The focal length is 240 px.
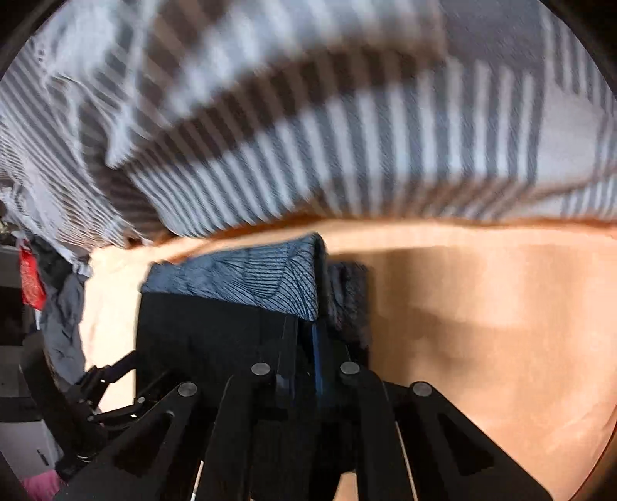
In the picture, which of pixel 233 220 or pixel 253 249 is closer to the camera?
pixel 253 249

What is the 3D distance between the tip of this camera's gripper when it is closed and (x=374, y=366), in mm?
75

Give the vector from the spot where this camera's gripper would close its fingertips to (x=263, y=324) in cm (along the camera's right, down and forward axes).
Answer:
(-2.8, 0.4, 1.4)

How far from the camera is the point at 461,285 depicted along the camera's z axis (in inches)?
5.96

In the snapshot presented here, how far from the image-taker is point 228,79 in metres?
0.085

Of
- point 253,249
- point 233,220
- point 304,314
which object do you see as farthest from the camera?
point 233,220

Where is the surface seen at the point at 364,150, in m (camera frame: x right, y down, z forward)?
(0.030, -0.058, 0.115)

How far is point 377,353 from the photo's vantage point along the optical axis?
6.49 inches

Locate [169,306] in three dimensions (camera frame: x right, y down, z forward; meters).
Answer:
(-0.122, 0.041, 0.184)

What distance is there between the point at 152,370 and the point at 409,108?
285 millimetres

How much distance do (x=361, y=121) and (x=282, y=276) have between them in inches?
3.55

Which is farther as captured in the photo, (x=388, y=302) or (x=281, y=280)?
(x=388, y=302)

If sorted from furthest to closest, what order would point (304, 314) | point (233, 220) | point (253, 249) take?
1. point (233, 220)
2. point (253, 249)
3. point (304, 314)

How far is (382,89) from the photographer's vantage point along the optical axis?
8.4 centimetres

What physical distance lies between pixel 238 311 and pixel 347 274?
76mm

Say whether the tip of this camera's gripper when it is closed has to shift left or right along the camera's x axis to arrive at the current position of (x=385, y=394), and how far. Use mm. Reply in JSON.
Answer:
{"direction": "right", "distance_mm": 25}

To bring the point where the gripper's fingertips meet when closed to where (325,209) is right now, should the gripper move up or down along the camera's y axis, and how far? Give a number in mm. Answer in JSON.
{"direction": "up", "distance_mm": 72}

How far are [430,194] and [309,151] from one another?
7.6 centimetres

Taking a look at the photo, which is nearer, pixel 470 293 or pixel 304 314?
pixel 304 314

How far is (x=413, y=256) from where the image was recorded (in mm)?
169

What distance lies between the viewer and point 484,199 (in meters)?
0.115

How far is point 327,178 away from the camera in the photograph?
0.447ft

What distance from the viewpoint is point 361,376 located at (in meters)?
0.076

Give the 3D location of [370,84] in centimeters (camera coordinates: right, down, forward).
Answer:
(2.8, -7.9, 8.3)

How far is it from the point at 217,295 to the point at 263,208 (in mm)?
69

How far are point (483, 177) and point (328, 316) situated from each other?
0.115 meters

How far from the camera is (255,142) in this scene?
4.76 inches
